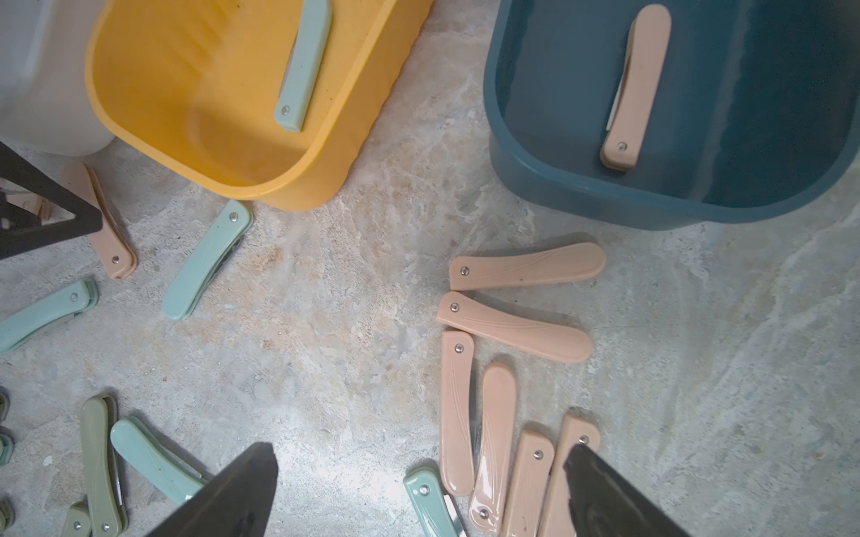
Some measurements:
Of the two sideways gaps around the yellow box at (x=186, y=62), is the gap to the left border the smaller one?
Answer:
yes
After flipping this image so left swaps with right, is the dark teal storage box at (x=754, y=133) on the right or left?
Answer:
left
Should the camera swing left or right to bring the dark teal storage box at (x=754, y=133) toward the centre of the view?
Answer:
right
